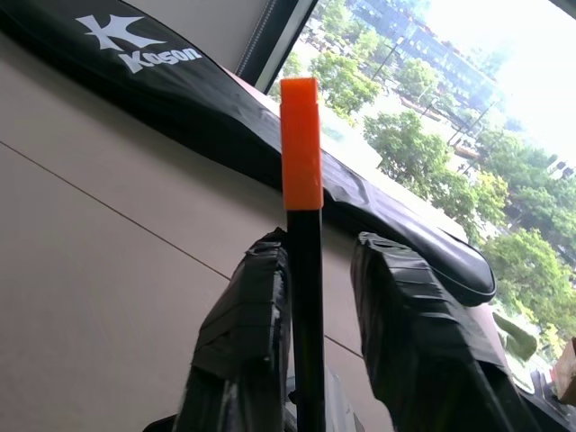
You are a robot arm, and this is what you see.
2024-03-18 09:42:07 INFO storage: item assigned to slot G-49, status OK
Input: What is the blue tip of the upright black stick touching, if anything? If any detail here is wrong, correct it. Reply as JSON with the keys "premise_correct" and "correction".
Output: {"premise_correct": false, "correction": "The tip of the upright black stick is orange, not blue."}
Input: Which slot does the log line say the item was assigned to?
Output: The item was assigned to slot G-49.
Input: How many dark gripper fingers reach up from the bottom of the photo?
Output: Two fingers
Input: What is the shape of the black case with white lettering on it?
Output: It is long and narrow with a rounded end.
Input: How far off is point (x=88, y=342) from whoever took this picture?
Output: 18.4 centimeters
